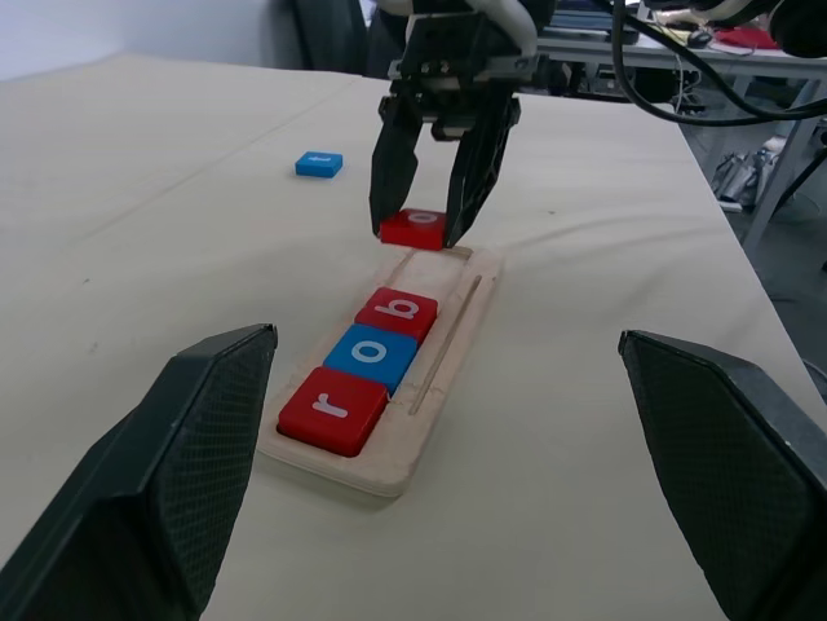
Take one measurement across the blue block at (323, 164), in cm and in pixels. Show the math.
Real span: about 3.8 cm
Opposite edges: (295, 164), (343, 164)
Span in pixels = 343 - 295 = 48 px
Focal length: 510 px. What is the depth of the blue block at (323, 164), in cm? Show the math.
Distance = focal length * real span / span in pixels = 510 * 3.8 / 48 = 40.4 cm
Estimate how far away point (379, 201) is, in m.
0.235
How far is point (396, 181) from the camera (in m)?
0.240
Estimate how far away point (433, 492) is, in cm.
17.2
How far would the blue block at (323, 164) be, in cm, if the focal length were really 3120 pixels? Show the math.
Distance = focal length * real span / span in pixels = 3120 * 3.8 / 48 = 247.0 cm
